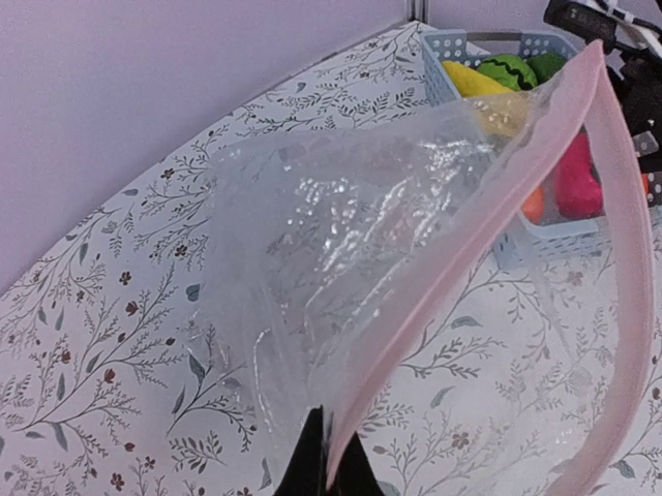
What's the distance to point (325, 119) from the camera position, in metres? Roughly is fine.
About 0.42 metres.
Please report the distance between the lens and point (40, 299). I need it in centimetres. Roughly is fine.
Maybe 35 centimetres.
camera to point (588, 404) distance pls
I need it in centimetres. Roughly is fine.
22 centimetres from the camera.
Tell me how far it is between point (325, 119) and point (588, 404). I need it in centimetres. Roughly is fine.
Estimated: 41 centimetres.
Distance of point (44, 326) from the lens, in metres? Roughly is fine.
Roughly 0.32 metres.
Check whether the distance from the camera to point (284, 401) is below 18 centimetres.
no
